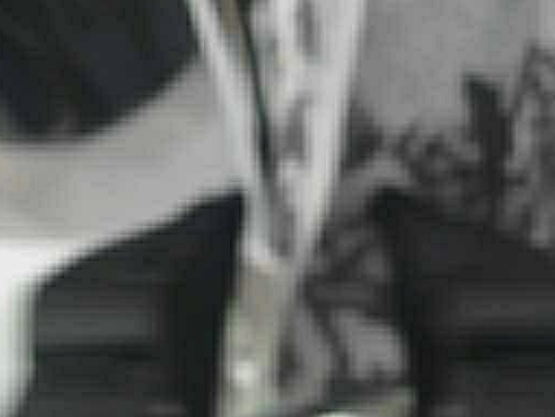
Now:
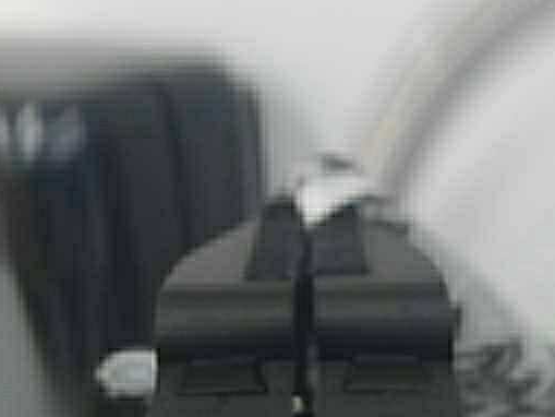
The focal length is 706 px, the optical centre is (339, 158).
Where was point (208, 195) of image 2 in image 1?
out of view
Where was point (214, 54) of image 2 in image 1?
out of view
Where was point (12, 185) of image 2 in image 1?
out of view
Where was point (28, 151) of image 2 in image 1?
out of view
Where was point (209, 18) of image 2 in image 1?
out of view
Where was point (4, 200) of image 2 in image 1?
out of view
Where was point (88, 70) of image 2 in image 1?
out of view
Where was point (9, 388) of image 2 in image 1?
out of view
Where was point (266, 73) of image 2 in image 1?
out of view
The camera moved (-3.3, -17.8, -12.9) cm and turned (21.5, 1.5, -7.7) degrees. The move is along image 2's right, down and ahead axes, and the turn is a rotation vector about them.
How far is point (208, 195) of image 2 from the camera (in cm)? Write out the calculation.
In image 1: out of view, so can't triangulate
Depth by eye: about 40.7 cm
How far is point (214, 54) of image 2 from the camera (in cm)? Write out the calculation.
In image 1: out of view, so can't triangulate
Depth by eye: about 42.7 cm
